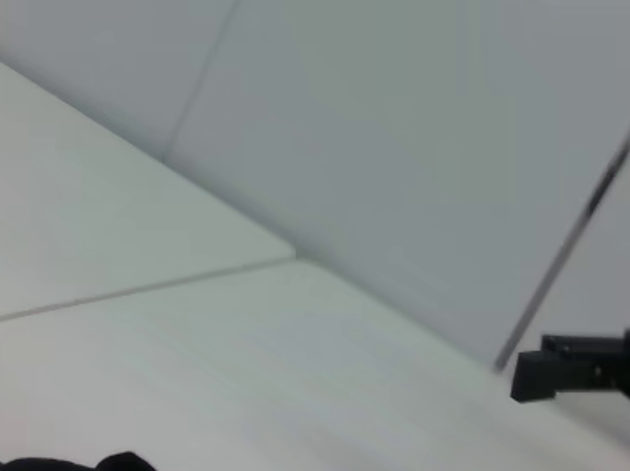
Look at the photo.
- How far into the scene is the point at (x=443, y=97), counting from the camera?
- 0.891 m
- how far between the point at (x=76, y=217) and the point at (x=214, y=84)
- 0.284 m
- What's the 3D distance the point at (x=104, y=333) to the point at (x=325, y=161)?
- 0.390 m
